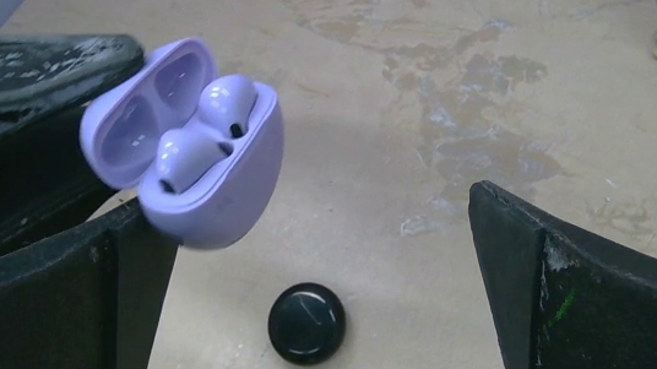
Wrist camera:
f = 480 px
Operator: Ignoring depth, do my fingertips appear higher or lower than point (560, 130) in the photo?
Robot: lower
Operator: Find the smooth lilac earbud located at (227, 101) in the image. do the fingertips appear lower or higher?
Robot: lower
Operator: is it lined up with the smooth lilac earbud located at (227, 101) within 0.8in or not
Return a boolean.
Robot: false
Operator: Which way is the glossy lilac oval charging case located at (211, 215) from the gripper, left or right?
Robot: left
